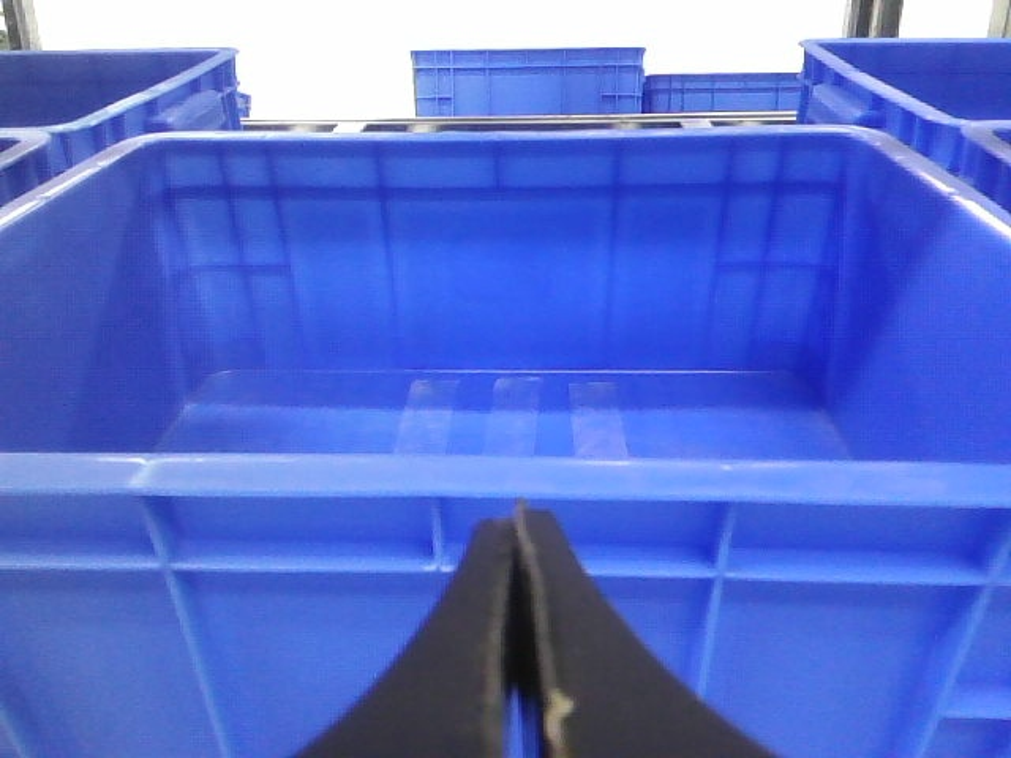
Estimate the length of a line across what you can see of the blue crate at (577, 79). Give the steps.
Physical span ~ 42.3 cm
Edge pixels: (415, 84), (642, 80)
Span in the image = sqrt((642 - 415)**2 + (84 - 80)**2) = 227 px
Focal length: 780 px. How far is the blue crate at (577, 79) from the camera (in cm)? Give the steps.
Depth = focal length * physical span / span in the image = 780 * 42.3 / 227 = 145.3 cm
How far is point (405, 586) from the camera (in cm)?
20.4
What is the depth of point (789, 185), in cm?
45.3
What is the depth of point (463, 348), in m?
0.515
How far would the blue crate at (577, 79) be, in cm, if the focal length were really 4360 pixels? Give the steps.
Depth = focal length * physical span / span in the image = 4360 * 42.3 / 227 = 812.5 cm
